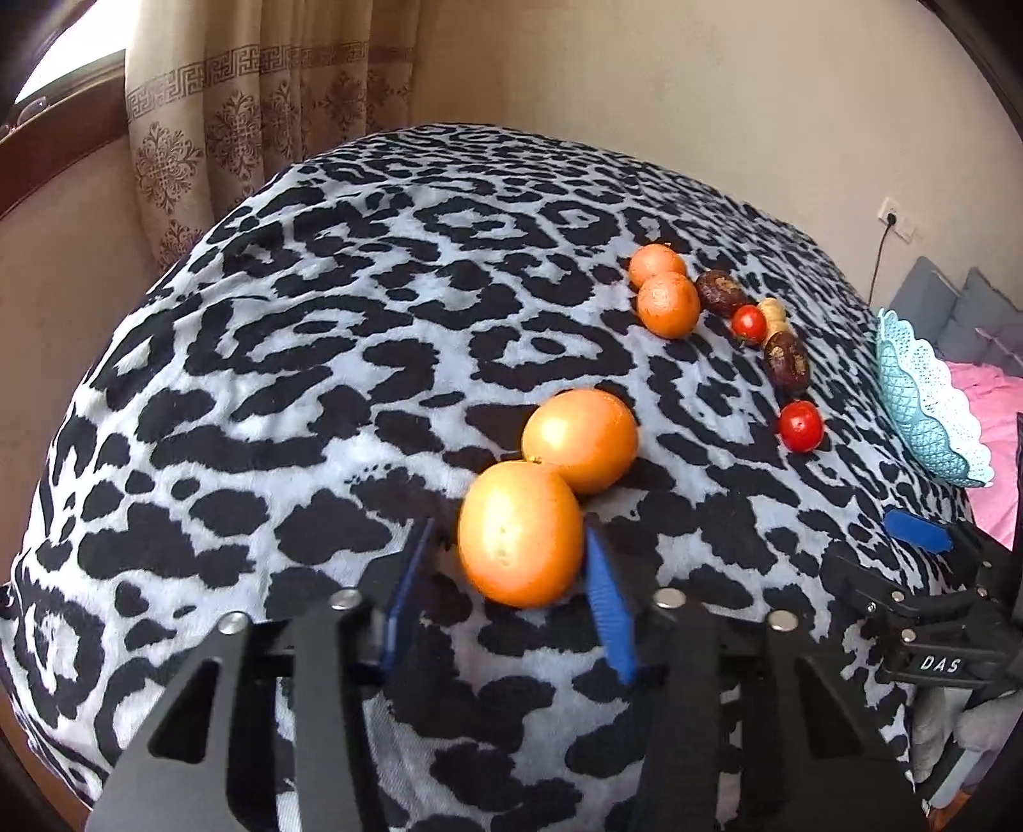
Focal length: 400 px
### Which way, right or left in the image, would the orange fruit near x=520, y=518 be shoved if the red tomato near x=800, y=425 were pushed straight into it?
left

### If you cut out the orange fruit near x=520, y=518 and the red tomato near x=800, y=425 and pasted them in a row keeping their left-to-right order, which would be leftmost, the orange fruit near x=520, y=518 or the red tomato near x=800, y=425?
the orange fruit

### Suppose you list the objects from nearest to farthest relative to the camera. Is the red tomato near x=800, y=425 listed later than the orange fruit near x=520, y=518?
yes

